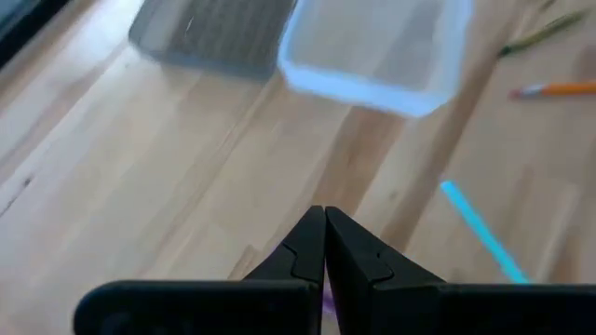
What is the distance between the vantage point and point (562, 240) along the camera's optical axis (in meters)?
0.208

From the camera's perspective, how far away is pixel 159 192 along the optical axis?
9.57 inches

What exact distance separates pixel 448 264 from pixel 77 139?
31.9 cm

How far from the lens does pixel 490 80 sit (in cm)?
25.0

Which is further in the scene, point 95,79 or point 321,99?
point 95,79

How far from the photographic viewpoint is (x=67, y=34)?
0.303 meters

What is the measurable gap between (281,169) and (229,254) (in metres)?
0.075

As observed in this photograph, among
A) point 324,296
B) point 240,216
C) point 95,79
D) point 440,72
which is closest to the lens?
point 324,296

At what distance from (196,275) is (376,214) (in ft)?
0.459

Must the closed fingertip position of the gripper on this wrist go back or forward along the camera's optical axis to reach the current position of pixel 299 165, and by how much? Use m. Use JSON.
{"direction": "forward", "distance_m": 0.131}

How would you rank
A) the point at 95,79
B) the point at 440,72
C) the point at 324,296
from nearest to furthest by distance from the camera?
the point at 324,296 → the point at 440,72 → the point at 95,79

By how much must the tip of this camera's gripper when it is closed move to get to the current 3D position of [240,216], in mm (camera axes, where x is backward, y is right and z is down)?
(-122, -56, 16)

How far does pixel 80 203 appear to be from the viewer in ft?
0.804

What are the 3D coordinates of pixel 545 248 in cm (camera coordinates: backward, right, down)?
(-20.7, 17.0, 5.5)

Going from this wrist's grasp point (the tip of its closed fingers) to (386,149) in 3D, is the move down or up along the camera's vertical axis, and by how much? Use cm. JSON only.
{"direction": "up", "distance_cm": 3.5}

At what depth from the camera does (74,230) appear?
0.782 feet

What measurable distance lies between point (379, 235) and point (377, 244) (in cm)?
15.2

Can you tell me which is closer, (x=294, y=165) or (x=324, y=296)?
(x=324, y=296)

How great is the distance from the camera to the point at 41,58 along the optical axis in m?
0.296

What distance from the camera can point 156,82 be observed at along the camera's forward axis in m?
0.276

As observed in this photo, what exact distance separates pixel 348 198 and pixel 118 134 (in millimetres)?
206

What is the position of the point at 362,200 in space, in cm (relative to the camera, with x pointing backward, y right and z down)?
(-22.8, 4.7, 2.3)

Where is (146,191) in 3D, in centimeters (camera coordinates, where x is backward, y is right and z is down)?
(-24.4, -12.5, 1.7)

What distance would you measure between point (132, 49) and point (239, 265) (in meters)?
0.232

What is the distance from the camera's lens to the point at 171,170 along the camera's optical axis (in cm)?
24.8

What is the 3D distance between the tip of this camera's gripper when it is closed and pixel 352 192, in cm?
12.5

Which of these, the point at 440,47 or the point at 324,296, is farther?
the point at 440,47
